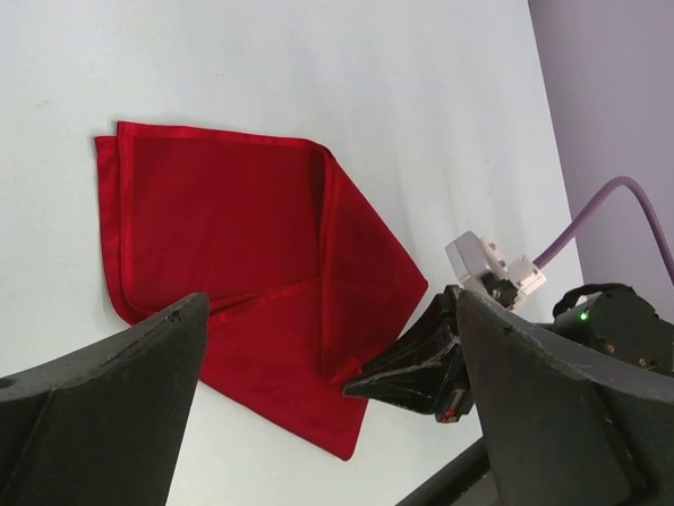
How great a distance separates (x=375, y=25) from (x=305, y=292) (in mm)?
326

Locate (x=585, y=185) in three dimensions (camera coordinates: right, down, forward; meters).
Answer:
(0.471, -0.128, 0.834)

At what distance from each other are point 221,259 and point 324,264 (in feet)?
0.34

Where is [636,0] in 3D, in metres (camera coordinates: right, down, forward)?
(0.498, -0.420, 0.729)

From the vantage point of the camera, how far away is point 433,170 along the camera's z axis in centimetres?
54.7

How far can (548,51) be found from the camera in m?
0.84

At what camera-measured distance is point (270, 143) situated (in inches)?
15.71

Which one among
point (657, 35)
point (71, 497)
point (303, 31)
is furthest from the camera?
point (657, 35)

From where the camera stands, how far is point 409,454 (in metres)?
0.47

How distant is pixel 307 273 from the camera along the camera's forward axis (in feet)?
1.34

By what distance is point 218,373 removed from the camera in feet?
1.12

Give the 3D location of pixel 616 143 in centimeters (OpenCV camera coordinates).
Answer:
(50.1, -19.6, 78.4)

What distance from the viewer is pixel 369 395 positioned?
1.275 feet

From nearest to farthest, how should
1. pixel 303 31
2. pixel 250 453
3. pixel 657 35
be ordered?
pixel 250 453, pixel 303 31, pixel 657 35

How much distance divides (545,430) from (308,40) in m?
0.44

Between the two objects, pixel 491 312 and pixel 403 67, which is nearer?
pixel 491 312

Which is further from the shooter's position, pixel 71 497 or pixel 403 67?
pixel 403 67

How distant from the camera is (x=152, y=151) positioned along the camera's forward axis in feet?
1.08

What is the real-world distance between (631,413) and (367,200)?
0.42m

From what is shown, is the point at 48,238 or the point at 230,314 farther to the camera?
the point at 230,314

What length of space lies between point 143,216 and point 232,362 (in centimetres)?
13.1

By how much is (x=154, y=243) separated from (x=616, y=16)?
33.40 inches

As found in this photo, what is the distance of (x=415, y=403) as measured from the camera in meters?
0.38
